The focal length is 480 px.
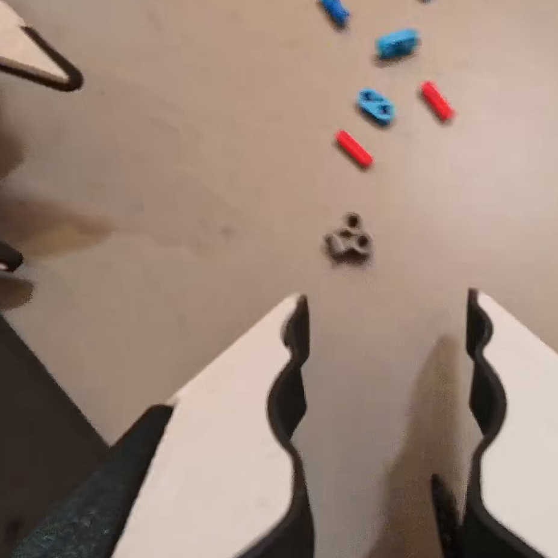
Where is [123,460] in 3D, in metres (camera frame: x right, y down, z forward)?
(-0.024, 0.031, 0.085)

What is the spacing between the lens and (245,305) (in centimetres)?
18.0

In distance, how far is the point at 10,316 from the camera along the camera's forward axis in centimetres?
19.7

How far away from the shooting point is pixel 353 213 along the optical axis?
0.564 feet

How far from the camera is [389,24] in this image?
195 millimetres

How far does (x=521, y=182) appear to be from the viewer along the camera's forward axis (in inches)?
6.67

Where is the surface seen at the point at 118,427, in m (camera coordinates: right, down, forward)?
(-0.052, 0.052, 0.179)

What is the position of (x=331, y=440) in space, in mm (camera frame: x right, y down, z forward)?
(19, 56, 162)

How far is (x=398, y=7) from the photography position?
19.6 cm

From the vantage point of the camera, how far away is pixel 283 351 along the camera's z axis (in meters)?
0.11

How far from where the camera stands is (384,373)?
0.536ft

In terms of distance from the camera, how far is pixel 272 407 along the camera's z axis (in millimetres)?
91

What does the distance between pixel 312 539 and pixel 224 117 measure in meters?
0.16
